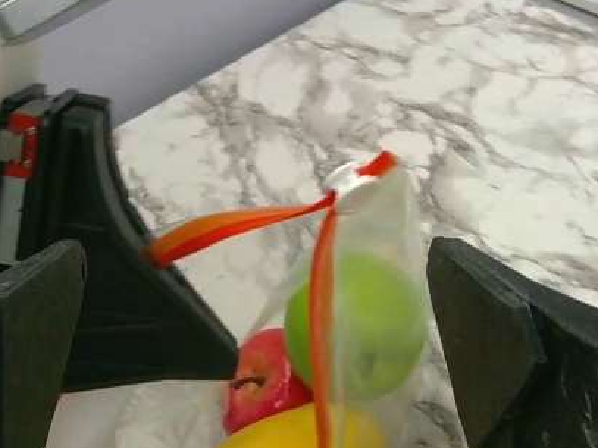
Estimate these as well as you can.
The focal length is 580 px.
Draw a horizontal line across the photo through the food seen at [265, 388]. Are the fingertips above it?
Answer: Yes.
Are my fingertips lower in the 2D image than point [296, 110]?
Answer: Yes.
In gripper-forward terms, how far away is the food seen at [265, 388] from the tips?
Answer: Around 0.038 metres.
